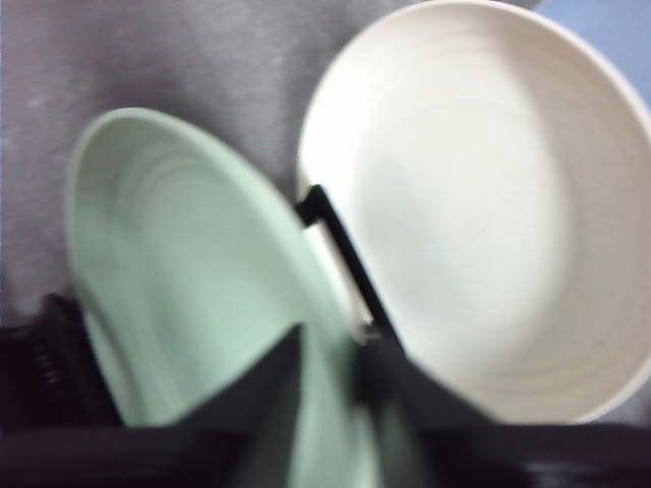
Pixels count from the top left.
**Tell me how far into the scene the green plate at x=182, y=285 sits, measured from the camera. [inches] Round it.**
8 inches

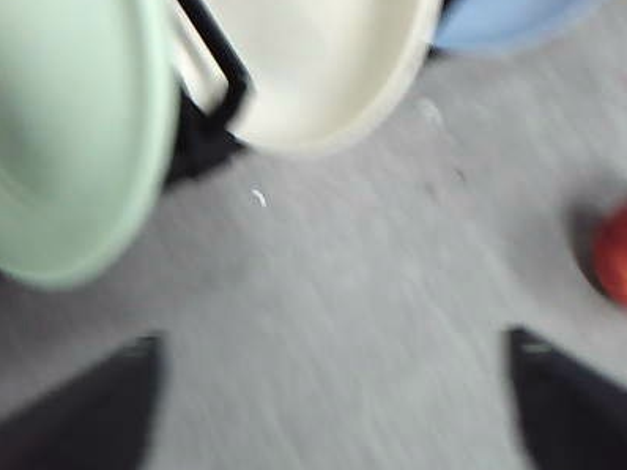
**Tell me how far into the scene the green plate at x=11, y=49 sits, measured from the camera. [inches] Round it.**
11 inches

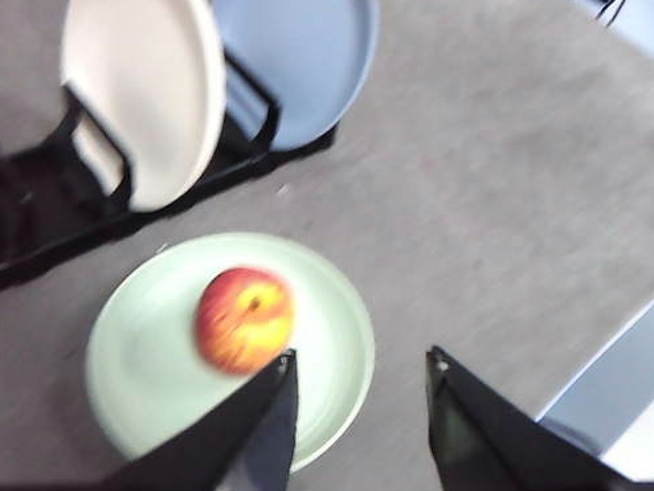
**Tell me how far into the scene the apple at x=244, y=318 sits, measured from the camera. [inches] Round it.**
16 inches

